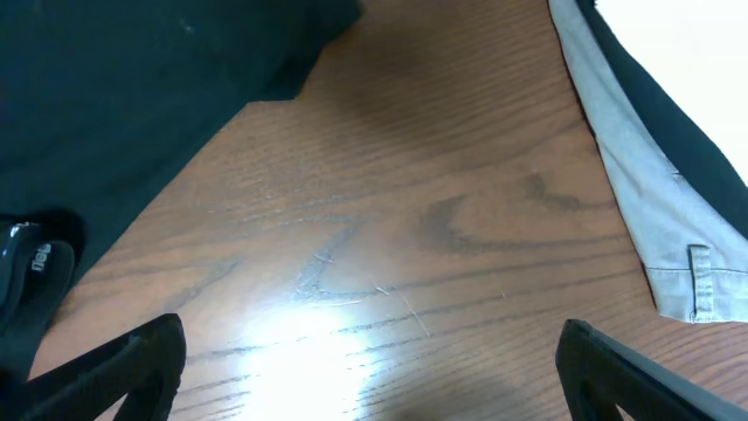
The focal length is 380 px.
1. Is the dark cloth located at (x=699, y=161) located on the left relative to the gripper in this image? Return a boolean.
false
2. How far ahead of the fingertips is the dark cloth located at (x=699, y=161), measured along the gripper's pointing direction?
0.151 m
